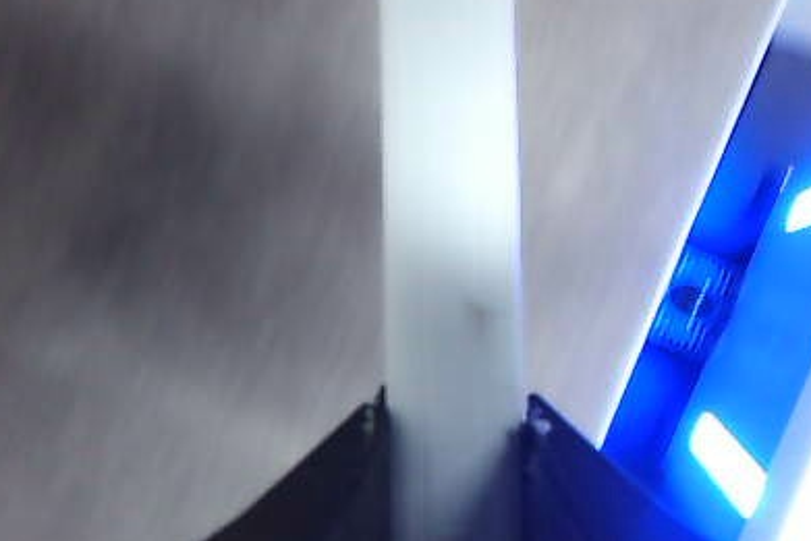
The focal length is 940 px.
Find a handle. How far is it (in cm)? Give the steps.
Pixel: (444, 152)
Opposite edges: (384, 236), (519, 235)
Apparent size = sqrt((519 - 384)^2 + (236 - 235)^2) = 135 px
Real size: about 1.7 cm
Depth = focal length * real size / apparent size = 940 * 1.7 / 135 = 11.8 cm
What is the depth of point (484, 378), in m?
0.114
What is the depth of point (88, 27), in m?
0.237
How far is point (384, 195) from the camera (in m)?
0.115
